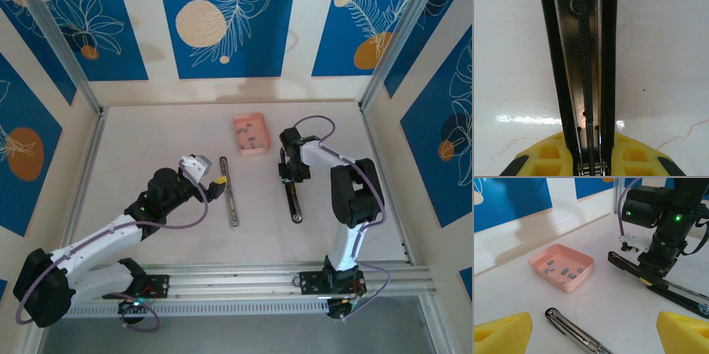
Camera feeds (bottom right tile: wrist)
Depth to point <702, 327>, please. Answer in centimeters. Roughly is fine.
The camera is 7 cm from point <702, 327>.
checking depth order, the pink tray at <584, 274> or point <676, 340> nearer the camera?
Closer: point <676, 340>
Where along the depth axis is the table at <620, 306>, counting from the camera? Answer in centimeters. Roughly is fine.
Maybe 35 cm.
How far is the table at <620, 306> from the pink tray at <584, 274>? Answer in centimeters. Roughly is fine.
13 cm or so.
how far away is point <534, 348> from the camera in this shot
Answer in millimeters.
Roughly 292 mm from the viewpoint.
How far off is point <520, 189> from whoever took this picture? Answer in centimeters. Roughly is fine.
Maybe 47 cm.
